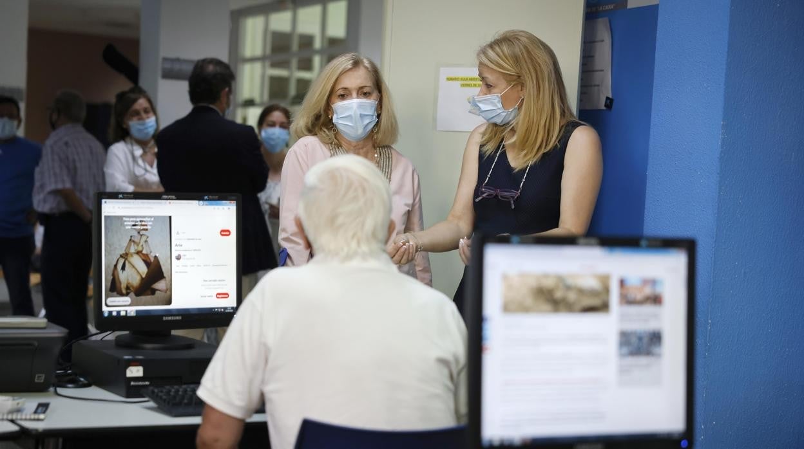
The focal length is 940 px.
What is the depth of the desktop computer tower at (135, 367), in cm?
256.8
